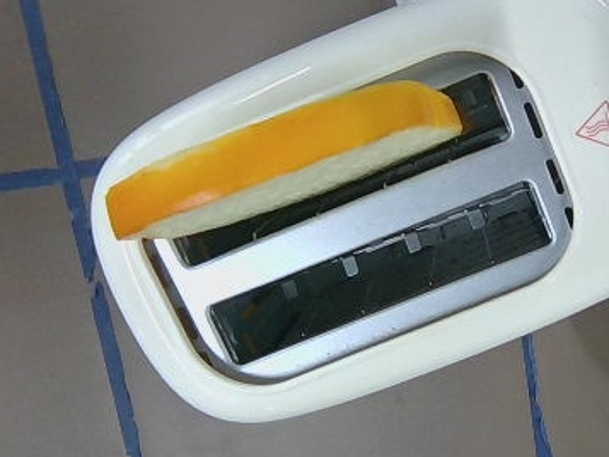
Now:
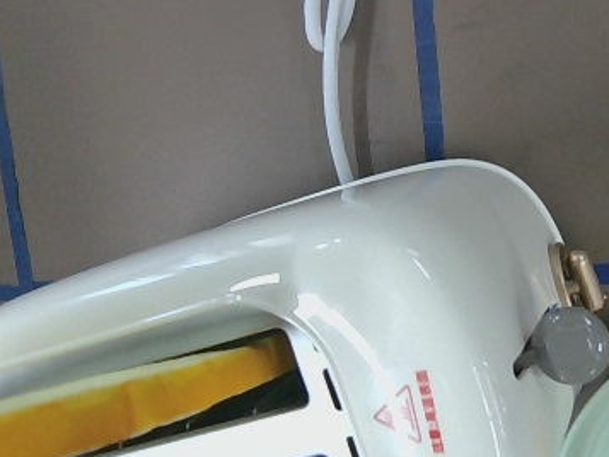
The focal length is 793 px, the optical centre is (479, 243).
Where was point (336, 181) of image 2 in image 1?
hidden
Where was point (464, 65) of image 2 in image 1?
out of view
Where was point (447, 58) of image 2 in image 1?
out of view
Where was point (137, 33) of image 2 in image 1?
out of view
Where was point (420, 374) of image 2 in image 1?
out of view
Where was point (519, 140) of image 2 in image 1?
out of view
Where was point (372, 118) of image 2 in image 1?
out of view
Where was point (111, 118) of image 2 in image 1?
out of view
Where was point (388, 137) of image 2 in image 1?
out of view
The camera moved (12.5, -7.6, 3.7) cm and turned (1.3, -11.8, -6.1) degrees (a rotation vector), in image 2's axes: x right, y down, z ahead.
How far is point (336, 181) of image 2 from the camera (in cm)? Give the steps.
Match in image 1: hidden, so can't triangulate
Estimated depth ≈ 39.5 cm
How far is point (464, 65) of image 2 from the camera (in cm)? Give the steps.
Match in image 1: out of view, so can't triangulate
Estimated depth ≈ 37.1 cm
